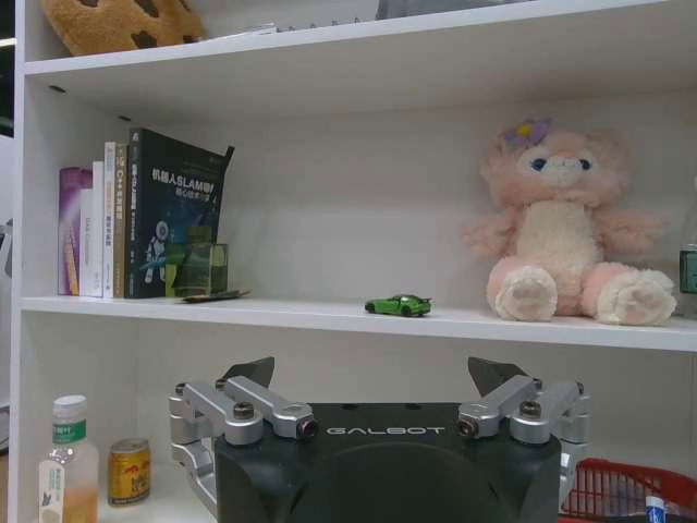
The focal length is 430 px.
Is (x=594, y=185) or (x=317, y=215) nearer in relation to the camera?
(x=594, y=185)

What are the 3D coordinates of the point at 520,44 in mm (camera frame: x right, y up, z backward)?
(201, 262, -498)

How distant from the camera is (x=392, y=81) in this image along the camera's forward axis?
603 mm

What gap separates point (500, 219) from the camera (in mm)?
569

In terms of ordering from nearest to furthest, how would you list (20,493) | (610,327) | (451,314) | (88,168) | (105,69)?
1. (610,327)
2. (451,314)
3. (105,69)
4. (20,493)
5. (88,168)

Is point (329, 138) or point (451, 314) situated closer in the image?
point (451, 314)

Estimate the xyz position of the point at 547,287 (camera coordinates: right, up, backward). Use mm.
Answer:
(213, -21, -459)

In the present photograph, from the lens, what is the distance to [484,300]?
683 millimetres

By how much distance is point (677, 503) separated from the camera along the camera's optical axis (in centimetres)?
59.6

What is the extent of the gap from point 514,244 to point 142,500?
0.72m

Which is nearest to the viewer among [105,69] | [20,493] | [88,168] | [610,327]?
[610,327]

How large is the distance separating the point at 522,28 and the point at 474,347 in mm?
450

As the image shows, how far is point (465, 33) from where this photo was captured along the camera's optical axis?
18.78 inches

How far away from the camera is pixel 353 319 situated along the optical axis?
0.50 meters

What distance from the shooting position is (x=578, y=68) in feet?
1.81

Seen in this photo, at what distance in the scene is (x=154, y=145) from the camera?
0.65 metres

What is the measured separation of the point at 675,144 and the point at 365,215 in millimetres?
468

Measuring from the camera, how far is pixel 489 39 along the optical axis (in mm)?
489

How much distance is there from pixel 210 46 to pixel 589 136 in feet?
1.70

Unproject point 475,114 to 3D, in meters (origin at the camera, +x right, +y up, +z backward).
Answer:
(0.203, 0.245, -0.684)

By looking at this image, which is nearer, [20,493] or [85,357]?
[20,493]

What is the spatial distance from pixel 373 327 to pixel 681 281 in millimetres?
400

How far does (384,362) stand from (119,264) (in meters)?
0.45
